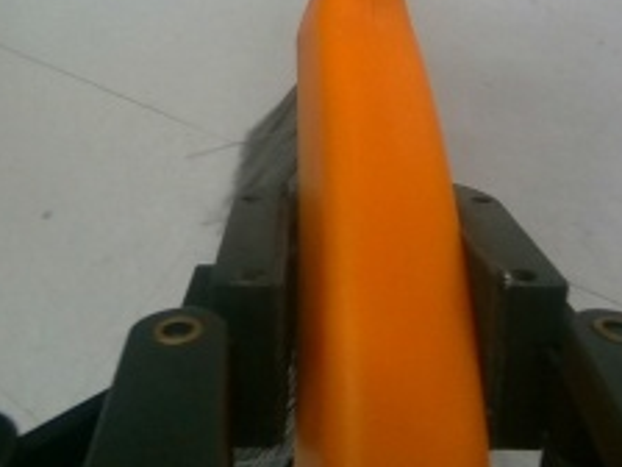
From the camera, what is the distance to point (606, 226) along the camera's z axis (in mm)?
144

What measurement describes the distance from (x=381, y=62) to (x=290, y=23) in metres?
0.105

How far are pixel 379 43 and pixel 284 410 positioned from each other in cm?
7.0

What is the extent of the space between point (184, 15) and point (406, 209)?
16.2 cm

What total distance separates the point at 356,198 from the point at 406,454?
0.036 metres

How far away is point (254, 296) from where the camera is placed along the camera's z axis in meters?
0.074

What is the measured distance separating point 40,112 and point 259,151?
0.289 ft

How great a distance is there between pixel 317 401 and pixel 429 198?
0.034 metres

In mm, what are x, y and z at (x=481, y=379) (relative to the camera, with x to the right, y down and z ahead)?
(22, 19, 79)

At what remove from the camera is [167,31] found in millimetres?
215

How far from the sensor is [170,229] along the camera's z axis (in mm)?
174

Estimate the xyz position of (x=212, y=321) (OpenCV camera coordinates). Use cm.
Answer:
(-1.2, 1.0, 7.2)

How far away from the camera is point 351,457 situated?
2.75 inches

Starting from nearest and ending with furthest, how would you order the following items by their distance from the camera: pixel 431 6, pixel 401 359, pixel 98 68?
pixel 401 359
pixel 431 6
pixel 98 68

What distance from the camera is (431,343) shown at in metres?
0.078

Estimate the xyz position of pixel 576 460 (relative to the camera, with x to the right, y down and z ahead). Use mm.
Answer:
(30, 25, 69)

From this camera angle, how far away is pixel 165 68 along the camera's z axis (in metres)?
0.207

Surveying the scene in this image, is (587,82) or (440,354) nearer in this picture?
(440,354)

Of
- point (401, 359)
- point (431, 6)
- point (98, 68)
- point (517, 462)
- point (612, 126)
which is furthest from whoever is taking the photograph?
point (98, 68)

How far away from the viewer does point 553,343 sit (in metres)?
0.075

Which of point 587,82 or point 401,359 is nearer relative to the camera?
point 401,359

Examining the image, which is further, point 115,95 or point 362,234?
point 115,95

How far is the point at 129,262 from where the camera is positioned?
0.563 ft
